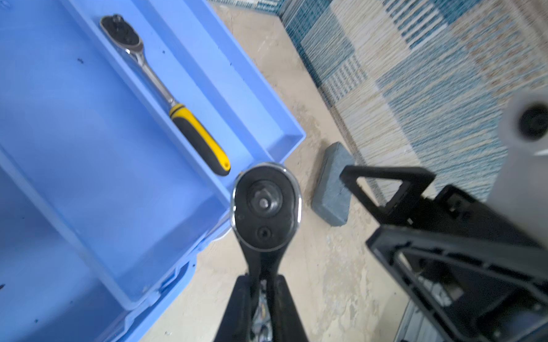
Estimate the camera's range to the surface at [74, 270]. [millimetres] 180 mm
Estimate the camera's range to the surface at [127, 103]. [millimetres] 186 mm
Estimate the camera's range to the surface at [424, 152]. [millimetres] 485 mm
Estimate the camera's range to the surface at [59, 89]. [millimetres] 159 mm
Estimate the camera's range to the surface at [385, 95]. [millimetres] 501 mm
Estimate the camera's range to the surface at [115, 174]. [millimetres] 163 mm
